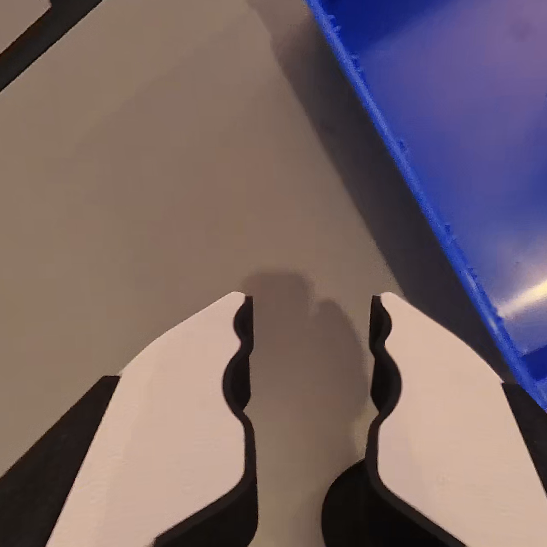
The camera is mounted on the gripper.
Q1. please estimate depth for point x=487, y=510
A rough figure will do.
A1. 62 mm.

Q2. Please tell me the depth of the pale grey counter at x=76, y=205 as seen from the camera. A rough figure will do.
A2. 375 mm.

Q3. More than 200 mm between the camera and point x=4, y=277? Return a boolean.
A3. True

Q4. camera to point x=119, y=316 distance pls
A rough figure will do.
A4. 358 mm.

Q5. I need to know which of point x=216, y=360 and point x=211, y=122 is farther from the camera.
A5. Point x=211, y=122.

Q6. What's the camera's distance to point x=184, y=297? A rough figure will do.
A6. 342 mm.

